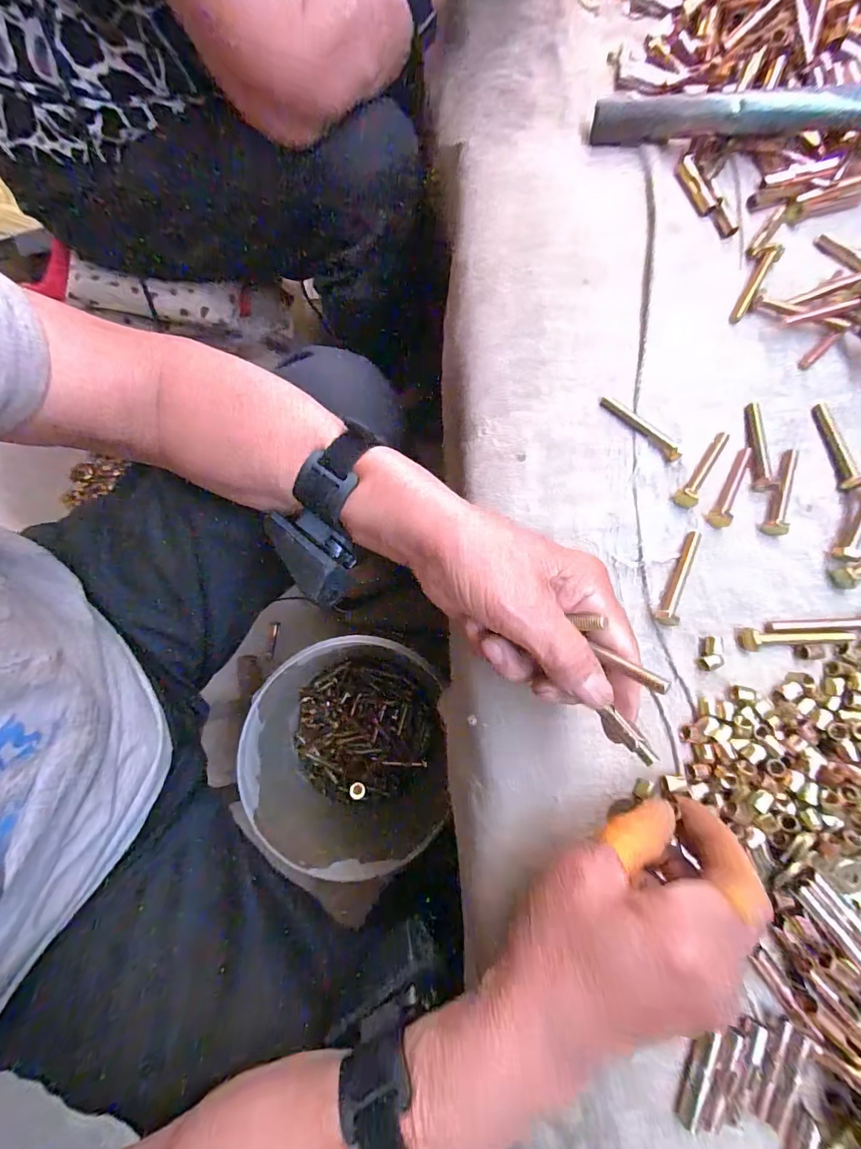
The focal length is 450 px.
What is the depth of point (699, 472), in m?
0.297
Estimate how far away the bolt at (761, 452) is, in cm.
31.0
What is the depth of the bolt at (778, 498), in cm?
29.9
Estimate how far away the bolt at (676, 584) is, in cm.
28.6
